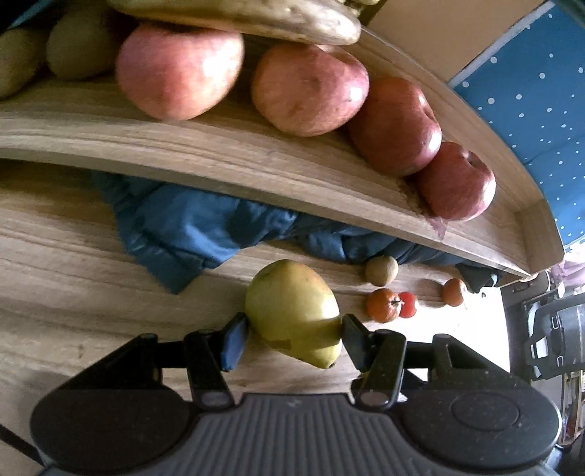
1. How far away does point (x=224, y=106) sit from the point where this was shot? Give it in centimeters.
14.1
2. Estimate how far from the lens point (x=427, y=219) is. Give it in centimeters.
19.7
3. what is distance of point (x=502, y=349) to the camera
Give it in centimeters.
31.3
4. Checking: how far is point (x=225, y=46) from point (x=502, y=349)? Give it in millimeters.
485
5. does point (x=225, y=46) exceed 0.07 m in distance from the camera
Yes
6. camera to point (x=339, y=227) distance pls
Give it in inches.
7.1
